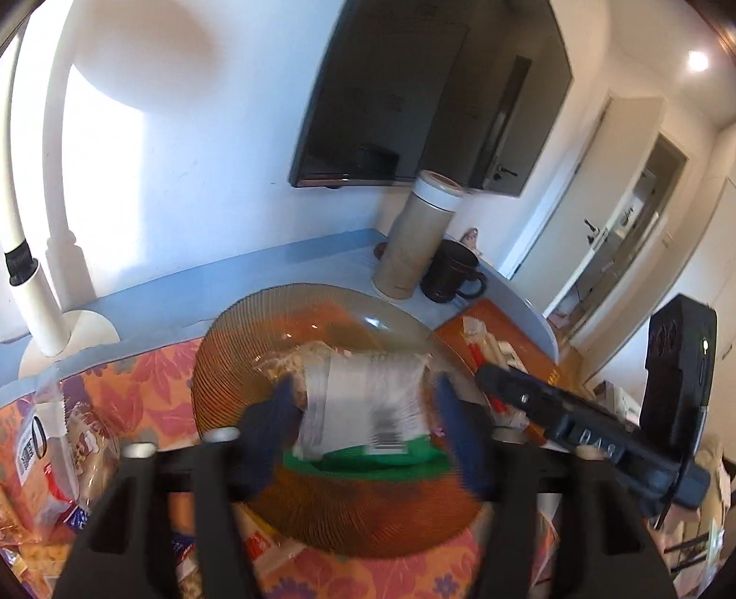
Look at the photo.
1. Which lies at the greater depth: the surface at (234, 344) or the surface at (415, 99)?
a) the surface at (415, 99)
b) the surface at (234, 344)
a)
2. What distance separates the surface at (378, 231) from the camera?
a) 67.2 cm
b) 144.1 cm
a)
3. Compute the norm of the vector from the surface at (234, 344) to the surface at (248, 112).
a) 16.5 cm
b) 26.9 cm
b)
4. Estimate the distance from the camera to the surface at (249, 170).
a) 67.2 cm
b) 34.3 cm
b)
5. depth from camera for the surface at (173, 273)
a) 16.0 cm
b) 7.3 cm
c) 35.2 cm
d) 77.2 cm
c)
6. What is the distance between the camera and the surface at (207, 423)?
a) 25.0 cm
b) 16.2 cm
b)
7. Report the depth value at the surface at (248, 112).
a) 28.2 cm
b) 14.7 cm
a)
